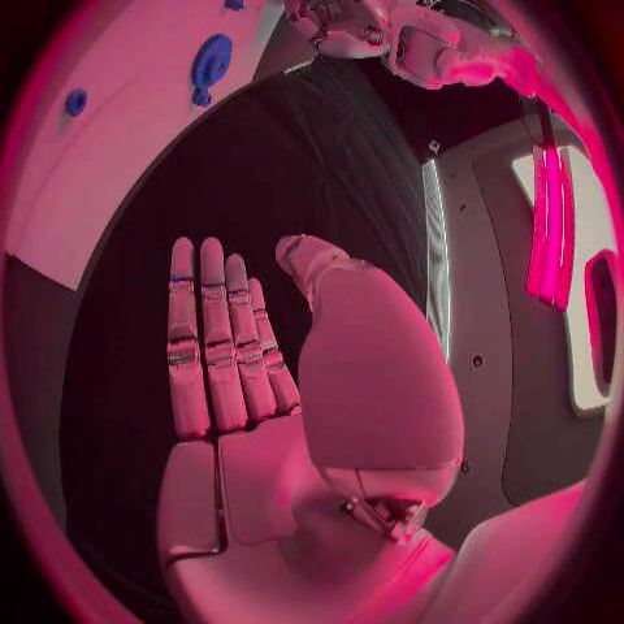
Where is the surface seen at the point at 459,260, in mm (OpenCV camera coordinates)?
(1619, -424, 1436)

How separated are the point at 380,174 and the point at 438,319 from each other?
1.220 metres

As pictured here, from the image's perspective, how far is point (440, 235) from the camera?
166.6cm

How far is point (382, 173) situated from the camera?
1.110 meters

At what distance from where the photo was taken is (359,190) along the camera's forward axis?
882mm

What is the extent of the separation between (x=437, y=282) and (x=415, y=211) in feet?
2.131

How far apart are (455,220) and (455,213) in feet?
0.247

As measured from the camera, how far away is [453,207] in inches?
61.28

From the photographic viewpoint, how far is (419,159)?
1.966m

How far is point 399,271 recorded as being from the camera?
1.191 metres

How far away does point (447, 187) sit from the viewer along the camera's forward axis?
1.636m

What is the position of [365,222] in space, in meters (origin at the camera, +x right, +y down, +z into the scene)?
(0.328, -0.393, 0.913)

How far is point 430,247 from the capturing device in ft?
5.552

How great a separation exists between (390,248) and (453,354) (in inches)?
42.51

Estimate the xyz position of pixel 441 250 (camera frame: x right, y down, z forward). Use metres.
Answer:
(1.522, -0.547, 1.621)

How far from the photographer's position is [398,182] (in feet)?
4.292

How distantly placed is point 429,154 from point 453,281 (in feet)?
5.472
